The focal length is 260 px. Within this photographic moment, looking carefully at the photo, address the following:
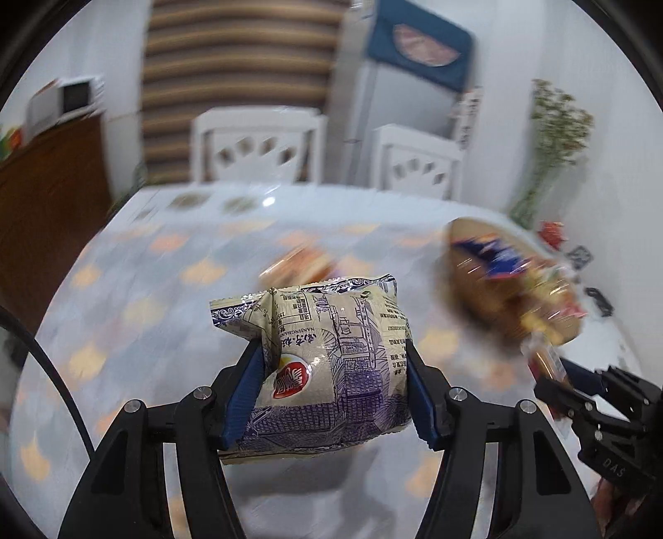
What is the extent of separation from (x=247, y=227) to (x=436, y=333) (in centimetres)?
31.2

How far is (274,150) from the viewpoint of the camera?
63.3 cm

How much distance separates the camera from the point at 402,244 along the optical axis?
0.402 m

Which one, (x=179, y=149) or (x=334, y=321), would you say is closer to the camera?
(x=334, y=321)

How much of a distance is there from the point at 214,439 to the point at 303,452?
4.5cm

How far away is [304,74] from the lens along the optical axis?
1200 millimetres

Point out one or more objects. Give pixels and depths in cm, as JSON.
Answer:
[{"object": "table", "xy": [137, 307], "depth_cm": 22.6}, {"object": "purple-and-cream snack bag", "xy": [327, 365], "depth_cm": 9.0}]

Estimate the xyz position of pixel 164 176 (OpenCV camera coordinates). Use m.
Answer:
(-1.132, -0.693, 1.391)

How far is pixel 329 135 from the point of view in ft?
4.237

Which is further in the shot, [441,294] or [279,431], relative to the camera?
[441,294]

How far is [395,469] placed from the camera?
15.5 centimetres

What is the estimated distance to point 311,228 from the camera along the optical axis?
1.335ft

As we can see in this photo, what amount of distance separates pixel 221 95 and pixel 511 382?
1.787 m

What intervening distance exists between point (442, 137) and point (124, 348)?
1378 mm

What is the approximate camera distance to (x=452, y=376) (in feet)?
0.749

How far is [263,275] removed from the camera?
26.4cm

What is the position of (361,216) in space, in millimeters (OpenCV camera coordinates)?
(63, -118, 479)

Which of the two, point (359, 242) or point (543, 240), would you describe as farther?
point (543, 240)
